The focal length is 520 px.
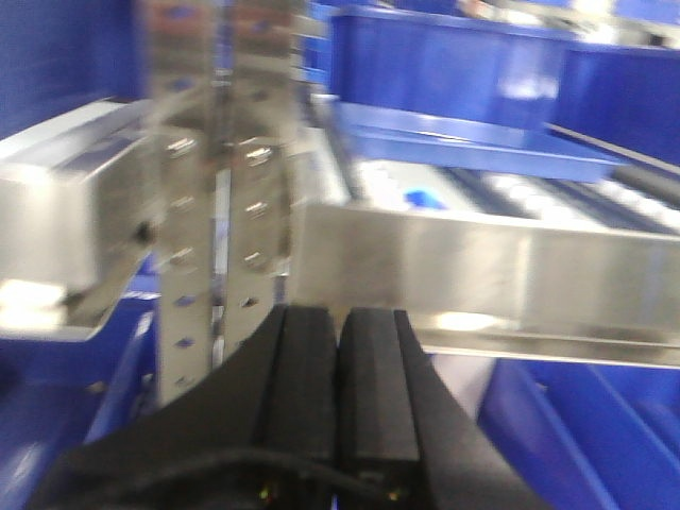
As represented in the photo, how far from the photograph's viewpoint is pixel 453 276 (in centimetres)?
32.4

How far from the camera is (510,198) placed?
570 millimetres

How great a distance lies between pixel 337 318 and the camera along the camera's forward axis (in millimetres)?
321

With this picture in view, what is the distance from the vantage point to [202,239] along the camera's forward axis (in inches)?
17.23

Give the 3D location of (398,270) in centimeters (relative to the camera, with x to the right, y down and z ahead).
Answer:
(4.3, 2.4, 32.0)

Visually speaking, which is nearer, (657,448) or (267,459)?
(267,459)

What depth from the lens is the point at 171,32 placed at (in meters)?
0.355

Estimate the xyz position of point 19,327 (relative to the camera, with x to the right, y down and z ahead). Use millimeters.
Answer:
(-176, 55, 303)

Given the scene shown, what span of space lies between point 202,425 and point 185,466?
10 millimetres

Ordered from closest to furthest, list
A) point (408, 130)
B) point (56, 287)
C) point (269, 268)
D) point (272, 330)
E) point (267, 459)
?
point (267, 459) < point (272, 330) < point (56, 287) < point (269, 268) < point (408, 130)

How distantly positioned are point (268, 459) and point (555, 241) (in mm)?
292

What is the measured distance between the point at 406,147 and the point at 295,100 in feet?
0.802

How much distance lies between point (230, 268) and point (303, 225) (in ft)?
0.508

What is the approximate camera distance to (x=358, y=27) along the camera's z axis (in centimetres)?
77.3

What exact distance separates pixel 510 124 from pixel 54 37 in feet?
2.126

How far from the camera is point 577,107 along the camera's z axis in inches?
38.35

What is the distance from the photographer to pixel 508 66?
80.8 cm

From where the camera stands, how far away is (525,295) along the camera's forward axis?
334 millimetres

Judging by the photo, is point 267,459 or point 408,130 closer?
point 267,459

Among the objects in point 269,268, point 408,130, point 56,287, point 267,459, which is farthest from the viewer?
point 408,130

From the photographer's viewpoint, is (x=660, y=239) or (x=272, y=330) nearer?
(x=272, y=330)

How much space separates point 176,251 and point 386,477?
39.4cm

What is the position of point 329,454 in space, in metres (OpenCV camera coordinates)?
(0.000, 0.031, 0.072)
